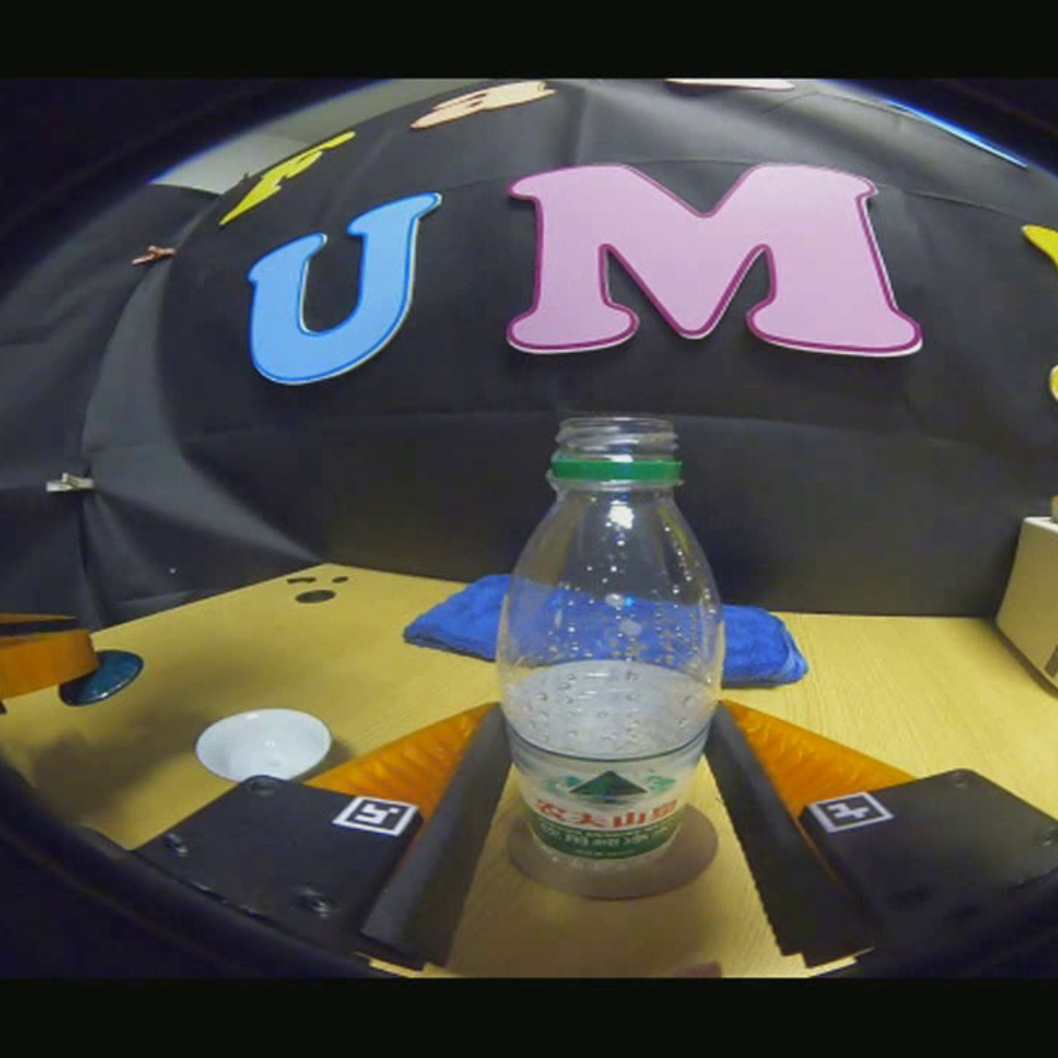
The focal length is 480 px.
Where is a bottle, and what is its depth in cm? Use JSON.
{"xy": [613, 644], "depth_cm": 11.2}
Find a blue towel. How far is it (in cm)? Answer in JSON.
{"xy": [763, 663], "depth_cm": 36.4}
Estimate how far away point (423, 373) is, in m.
0.54
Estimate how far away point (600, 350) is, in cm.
46.4
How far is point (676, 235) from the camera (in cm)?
38.3
